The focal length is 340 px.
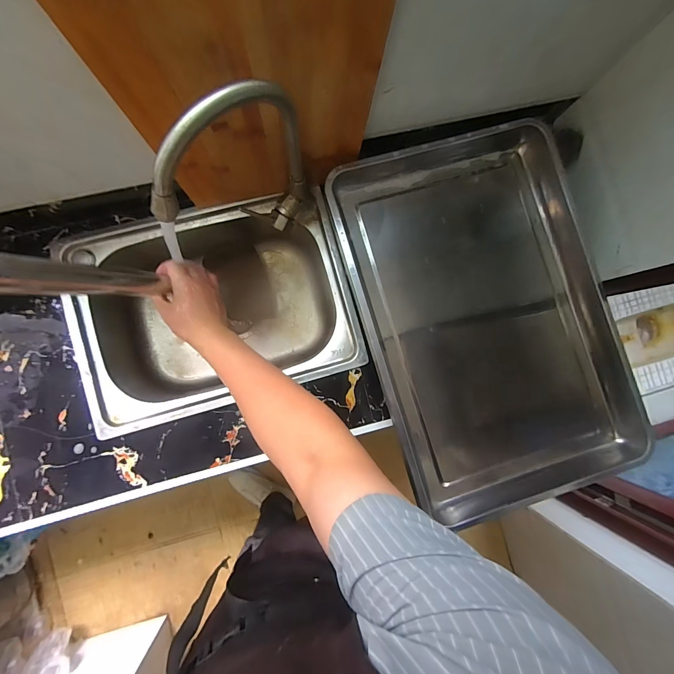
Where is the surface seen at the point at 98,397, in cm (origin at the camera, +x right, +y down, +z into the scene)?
(-39.3, 10.0, 56.5)

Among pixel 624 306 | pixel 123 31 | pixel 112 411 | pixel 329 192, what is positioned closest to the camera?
pixel 123 31

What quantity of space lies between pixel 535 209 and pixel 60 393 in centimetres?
85.3

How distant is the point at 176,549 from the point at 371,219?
1313 mm

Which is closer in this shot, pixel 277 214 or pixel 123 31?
pixel 123 31

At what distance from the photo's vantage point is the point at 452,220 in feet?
1.917

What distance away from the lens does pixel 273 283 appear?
0.755 meters

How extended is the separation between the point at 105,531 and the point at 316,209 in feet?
4.315

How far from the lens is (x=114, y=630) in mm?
1164

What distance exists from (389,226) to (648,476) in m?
1.026

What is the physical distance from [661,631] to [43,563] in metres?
1.708

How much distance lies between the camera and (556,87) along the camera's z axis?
52.0cm

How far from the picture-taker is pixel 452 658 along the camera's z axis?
15.9 centimetres

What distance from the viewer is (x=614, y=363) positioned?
54.6cm

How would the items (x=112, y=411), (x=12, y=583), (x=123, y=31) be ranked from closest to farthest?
1. (x=123, y=31)
2. (x=112, y=411)
3. (x=12, y=583)

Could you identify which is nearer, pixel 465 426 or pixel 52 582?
pixel 465 426

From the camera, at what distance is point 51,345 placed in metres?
0.561

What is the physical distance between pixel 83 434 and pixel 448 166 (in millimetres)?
754

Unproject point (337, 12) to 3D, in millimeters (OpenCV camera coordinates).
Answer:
(1, -278, 294)

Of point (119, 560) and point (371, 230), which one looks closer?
point (371, 230)

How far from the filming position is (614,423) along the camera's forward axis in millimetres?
564

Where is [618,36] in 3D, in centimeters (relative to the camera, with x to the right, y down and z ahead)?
(37.8, -40.4, 46.1)

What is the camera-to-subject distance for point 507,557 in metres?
1.255
